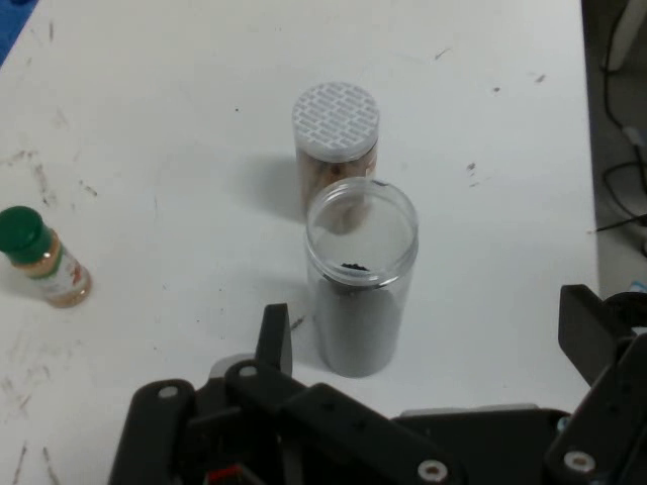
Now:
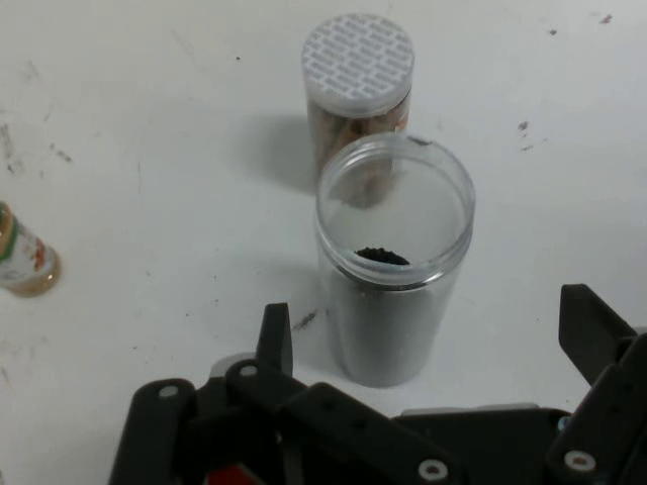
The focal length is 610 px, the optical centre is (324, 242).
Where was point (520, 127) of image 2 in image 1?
[468, 167]
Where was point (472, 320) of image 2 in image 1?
[430, 323]
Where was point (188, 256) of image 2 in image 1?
[197, 273]
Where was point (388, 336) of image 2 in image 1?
[360, 328]
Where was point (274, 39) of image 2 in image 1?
[266, 94]
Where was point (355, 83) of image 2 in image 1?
[334, 136]
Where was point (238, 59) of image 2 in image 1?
[236, 110]
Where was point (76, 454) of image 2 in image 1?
[108, 434]
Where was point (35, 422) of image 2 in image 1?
[73, 410]
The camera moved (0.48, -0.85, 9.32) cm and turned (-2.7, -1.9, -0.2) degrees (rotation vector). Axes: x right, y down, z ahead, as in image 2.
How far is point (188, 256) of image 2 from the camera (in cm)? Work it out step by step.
In image 1: (197, 273)
Lens distortion: small
With the camera's turn undone = (197, 273) rotated by (2.7, 1.9, 0.2) degrees = (218, 244)
Parallax in x = 218 − 188 = 30 px
Pixels from centre = 218 − 324 = -106 px
Depth = (focal length × move right − pixels from centre × move ahead) / parallax = (610 × 0.48 − (-106) × 9.32) / 30 = (292.8 − (-987.92)) / 30 = 1280.72 / 30 = 42.7 cm
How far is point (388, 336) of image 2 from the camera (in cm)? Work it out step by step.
In image 1: (360, 328)
Lens distortion: small
With the camera's turn undone = (360, 328) rotated by (2.7, 1.9, 0.2) degrees = (380, 299)
Parallax in y = 299 − 336 = -37 px
Pixels from centre = 299 − 242 = 57 px
Depth = (focal length × move down − pixels from centre × move ahead) / parallax = (610 × (-0.85) − 57 × 9.32) / (-37) = (-518.5 − 531.24) / (-37) = -1049.74 / (-37) = 28.4 cm
